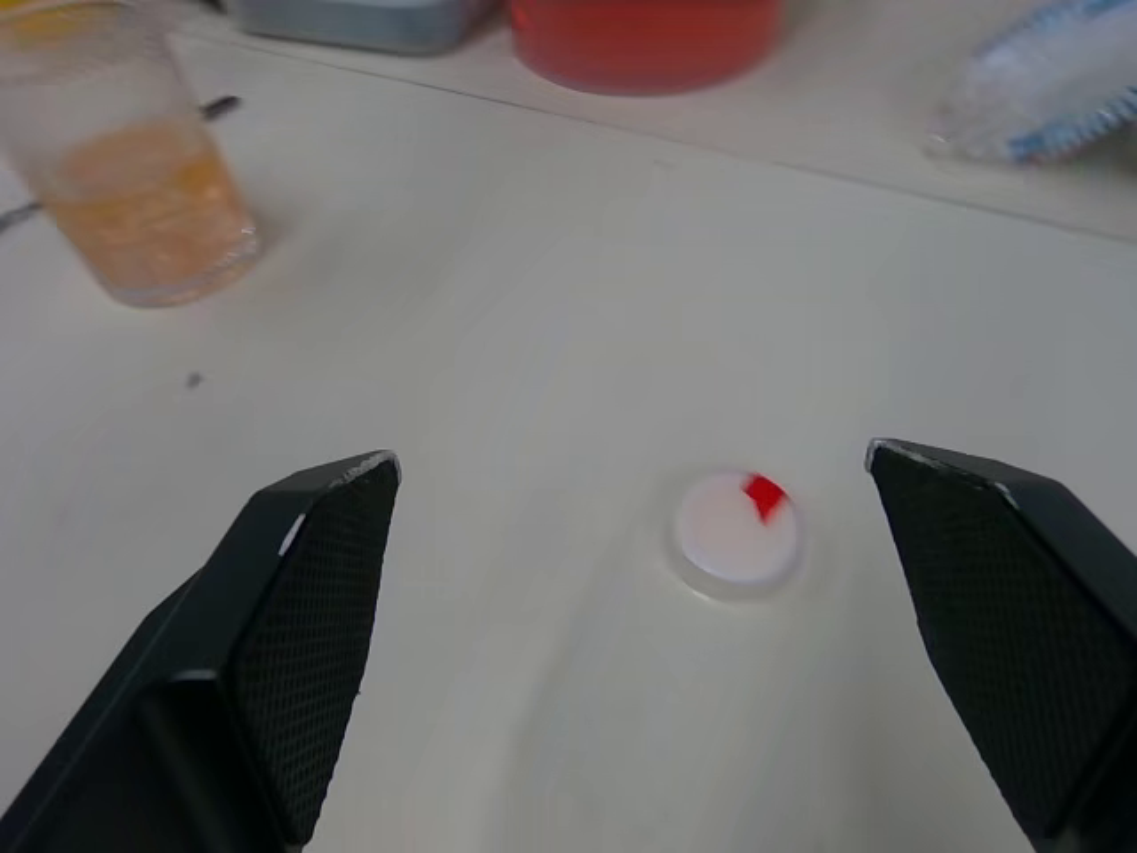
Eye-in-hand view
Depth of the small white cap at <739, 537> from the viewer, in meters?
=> 0.191 m
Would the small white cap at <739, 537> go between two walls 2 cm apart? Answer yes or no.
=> no
